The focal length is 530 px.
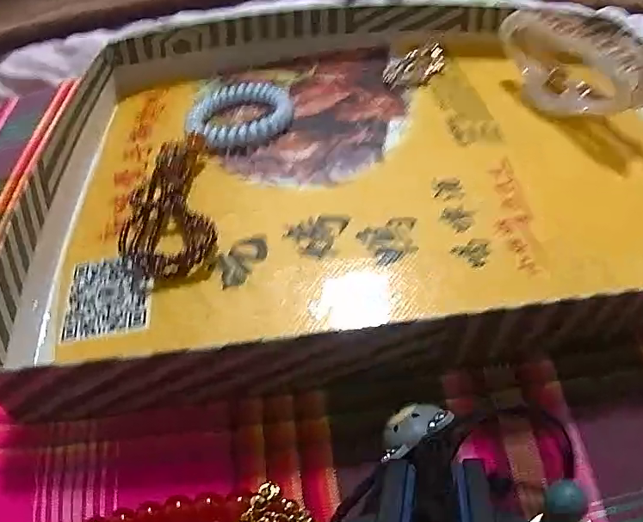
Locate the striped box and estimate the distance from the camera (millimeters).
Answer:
[358, 353], 146 millimeters

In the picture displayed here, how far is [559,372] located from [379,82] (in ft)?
0.620

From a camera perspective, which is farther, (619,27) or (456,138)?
(619,27)

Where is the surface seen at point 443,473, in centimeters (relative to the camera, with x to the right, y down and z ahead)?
(3.0, 5.4, 12.5)

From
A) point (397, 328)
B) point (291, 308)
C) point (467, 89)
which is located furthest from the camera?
point (467, 89)

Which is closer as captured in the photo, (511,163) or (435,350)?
(435,350)

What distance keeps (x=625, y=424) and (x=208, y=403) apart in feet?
0.441

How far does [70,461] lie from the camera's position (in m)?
0.152

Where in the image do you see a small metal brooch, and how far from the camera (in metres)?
(416, 68), 0.289 metres

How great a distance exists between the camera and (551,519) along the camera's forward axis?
0.117m

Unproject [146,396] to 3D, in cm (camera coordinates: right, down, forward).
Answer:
(-5.5, 3.9, 15.3)

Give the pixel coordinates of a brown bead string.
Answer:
[170,224]

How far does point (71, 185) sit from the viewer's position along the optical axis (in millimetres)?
234

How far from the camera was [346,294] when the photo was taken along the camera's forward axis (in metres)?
0.183

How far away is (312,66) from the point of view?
0.983 feet

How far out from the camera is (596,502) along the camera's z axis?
0.127 meters

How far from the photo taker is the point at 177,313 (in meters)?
0.184

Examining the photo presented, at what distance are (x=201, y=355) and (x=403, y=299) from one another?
75 mm

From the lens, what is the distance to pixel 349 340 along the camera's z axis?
13.9 centimetres

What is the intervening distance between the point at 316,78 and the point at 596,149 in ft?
0.511

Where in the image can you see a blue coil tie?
(238, 112)

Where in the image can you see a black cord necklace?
(416, 428)
